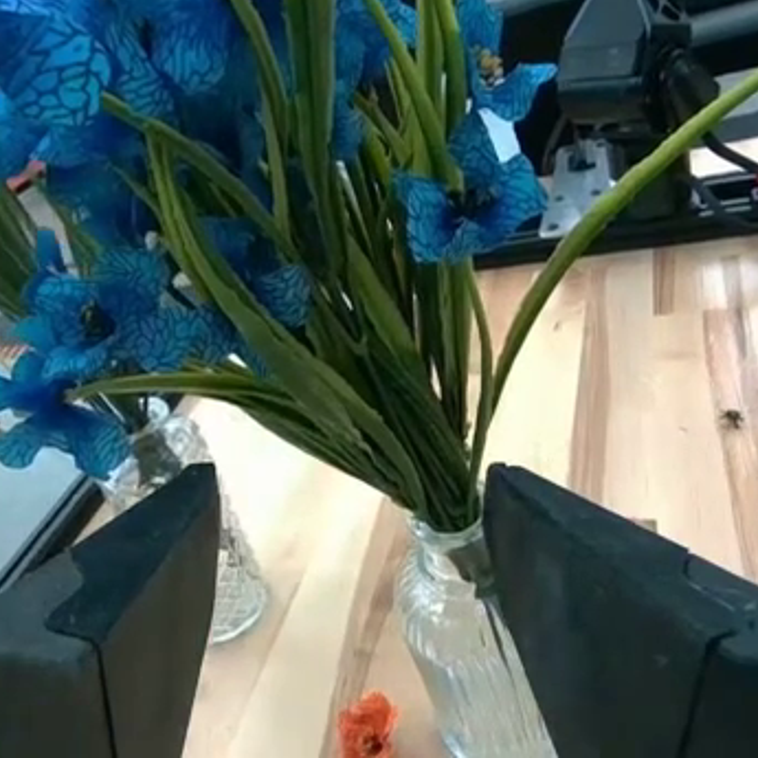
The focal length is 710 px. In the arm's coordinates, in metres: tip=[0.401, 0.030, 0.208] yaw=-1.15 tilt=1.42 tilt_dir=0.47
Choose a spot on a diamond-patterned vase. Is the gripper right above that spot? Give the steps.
Diamond-patterned vase: at (236, 596)
Where the gripper would land: below the picture
Gap right in the picture ≈ -0.102 m
Gap up in the picture ≈ 0.179 m
Picture right, in the arm's axes = (cos(yaw), sin(yaw)) = (cos(-1.15), sin(-1.15)) = (0.408, -0.913)
Picture up, in the arm's axes = (-sin(yaw), cos(yaw)) = (0.913, 0.408)
Move = gap right × picture right + gap up × picture up = -0.102 × (0.408, -0.913) + 0.179 × (0.913, 0.408) = (0.122, 0.166) m
Target = tip + move = (0.401, 0.030) + (0.122, 0.166) = (0.523, 0.196) m
Length of the move = √(0.122² + 0.166²) = 0.206 m
Lined up (within 0.02 m)? 0.206 ≥ 0.02, so no
